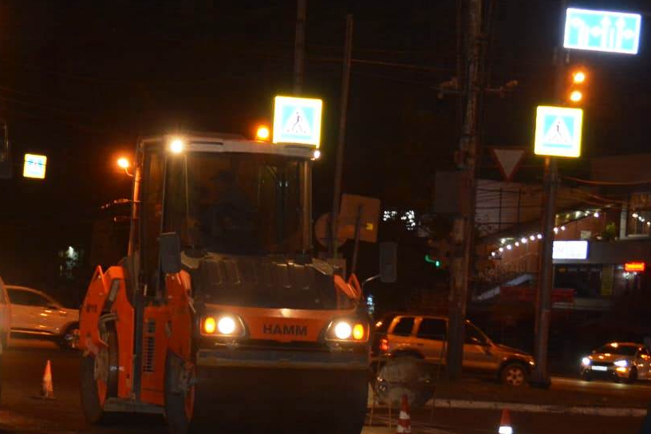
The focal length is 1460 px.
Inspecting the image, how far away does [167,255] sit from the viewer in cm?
1493

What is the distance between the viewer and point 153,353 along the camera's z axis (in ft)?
51.8

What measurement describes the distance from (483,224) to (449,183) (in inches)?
1477

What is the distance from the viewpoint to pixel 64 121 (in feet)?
206

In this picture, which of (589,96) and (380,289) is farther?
(589,96)

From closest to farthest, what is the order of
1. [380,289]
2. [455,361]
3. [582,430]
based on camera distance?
[582,430], [455,361], [380,289]

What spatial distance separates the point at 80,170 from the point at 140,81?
6816mm

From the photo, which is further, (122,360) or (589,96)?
(589,96)

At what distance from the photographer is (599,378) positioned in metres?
48.0

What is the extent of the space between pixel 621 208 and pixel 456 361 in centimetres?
3847

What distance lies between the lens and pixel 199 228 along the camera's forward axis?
52.0ft

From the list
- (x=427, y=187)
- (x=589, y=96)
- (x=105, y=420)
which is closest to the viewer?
(x=105, y=420)

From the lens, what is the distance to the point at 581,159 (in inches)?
2902

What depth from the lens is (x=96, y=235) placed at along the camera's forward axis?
62.2m

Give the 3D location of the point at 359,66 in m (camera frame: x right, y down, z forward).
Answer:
(1.55, -6.90, 67.62)

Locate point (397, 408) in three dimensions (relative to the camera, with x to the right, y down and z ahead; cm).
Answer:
(107, 283, 2147)

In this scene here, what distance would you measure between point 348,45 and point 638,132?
36760 mm

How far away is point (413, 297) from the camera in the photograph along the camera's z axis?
55489 millimetres

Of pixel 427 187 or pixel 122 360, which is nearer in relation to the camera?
pixel 122 360

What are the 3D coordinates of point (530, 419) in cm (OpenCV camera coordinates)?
(334, 329, 2369)

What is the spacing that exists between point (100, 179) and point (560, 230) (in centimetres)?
2165

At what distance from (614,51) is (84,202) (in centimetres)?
4223

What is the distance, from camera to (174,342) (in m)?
15.1
